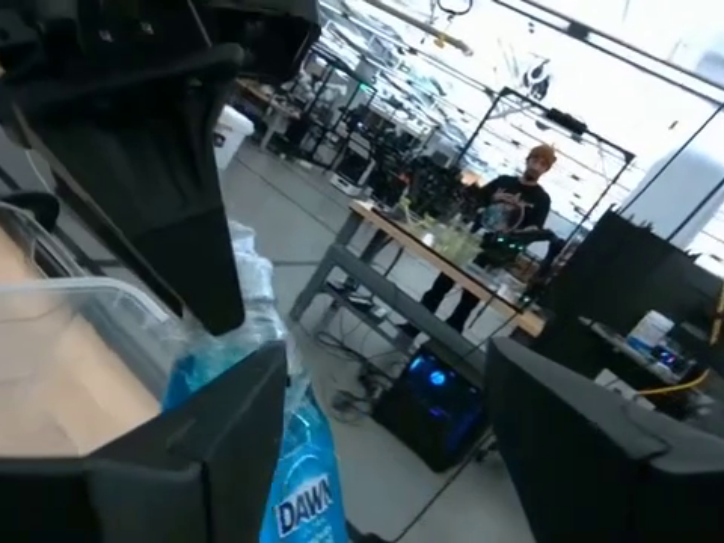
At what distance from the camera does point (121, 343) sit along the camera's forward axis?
1.416 ft

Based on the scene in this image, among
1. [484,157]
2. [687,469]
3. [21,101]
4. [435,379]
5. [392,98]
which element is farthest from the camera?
[392,98]

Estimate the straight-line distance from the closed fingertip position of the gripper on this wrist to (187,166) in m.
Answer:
0.079

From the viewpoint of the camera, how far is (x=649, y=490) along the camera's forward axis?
0.059m

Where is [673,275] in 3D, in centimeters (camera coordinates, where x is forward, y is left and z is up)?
(245.6, -152.1, -1.8)

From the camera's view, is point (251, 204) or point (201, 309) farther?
point (251, 204)

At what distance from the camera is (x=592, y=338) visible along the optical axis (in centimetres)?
253.4

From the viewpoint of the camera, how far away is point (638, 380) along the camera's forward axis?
2385 mm

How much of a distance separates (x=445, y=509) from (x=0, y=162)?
292.0cm

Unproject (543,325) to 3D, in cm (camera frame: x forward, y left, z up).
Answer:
(256.0, -93.2, -27.6)

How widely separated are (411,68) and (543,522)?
17.566 feet

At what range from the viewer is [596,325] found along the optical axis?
2.505m

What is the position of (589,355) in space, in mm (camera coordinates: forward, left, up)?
(2564, -1165, -431)

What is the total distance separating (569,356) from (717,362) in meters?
0.619

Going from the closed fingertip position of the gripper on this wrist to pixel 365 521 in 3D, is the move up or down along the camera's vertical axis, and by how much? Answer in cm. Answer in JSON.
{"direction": "down", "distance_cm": 95.5}

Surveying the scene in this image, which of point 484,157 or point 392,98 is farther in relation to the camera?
point 392,98

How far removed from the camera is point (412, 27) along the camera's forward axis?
16.111 feet

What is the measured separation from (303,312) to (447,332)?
40.08 inches

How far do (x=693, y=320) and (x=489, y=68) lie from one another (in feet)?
10.160

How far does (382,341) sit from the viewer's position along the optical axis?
3172 millimetres

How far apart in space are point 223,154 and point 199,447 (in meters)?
4.775

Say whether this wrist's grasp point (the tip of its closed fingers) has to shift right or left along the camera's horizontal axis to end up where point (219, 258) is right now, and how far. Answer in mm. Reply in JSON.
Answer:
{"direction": "left", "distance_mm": 47}

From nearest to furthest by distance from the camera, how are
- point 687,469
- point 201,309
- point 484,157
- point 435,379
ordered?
1. point 687,469
2. point 201,309
3. point 435,379
4. point 484,157

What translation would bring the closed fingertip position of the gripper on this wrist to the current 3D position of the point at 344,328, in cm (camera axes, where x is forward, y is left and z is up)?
(307.5, 12.5, -35.0)

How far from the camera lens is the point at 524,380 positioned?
8.7 centimetres

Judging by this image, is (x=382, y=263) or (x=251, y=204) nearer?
(x=382, y=263)

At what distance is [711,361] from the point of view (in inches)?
88.62
